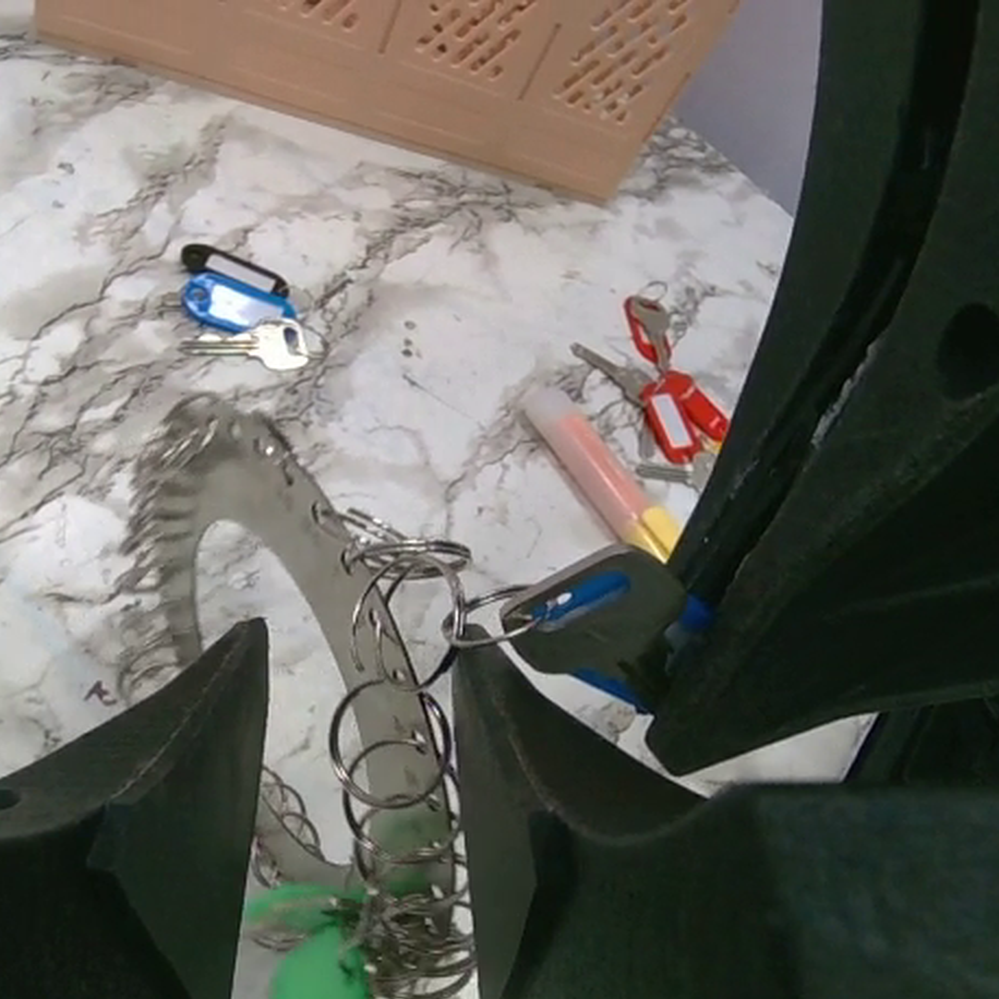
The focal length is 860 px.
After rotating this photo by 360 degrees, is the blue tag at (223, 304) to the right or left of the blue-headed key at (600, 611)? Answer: Left
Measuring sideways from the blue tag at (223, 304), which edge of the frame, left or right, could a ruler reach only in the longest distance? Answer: Right
